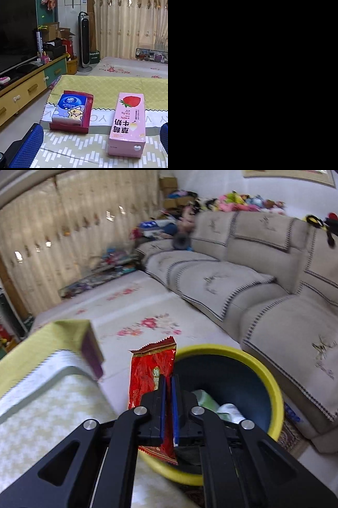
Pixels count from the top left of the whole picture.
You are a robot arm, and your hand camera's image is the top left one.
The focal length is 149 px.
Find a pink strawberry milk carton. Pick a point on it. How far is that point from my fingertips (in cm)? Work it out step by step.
Where the fingertips would meet: at (99, 124), depth ≈ 13.1 cm
Pink strawberry milk carton: at (128, 125), depth ≈ 21.0 cm
Ahead = object depth − fingertip depth = 21.0 − 13.1 = 7.9 cm
Right of the fingertips ≈ 4.2 cm
Down from the fingertips ≈ 2.4 cm
Total distance = √(ahead² + right² + down²) = √(7.9² + 4.2² + 2.4²) = 9.3 cm
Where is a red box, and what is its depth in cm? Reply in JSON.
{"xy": [85, 119], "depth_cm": 26.6}
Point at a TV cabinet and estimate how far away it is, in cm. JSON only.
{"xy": [5, 104], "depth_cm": 113.8}
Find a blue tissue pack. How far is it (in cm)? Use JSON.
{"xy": [69, 110], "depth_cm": 25.5}
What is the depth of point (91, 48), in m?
2.714
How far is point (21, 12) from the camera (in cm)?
144.7
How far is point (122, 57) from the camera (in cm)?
286.0
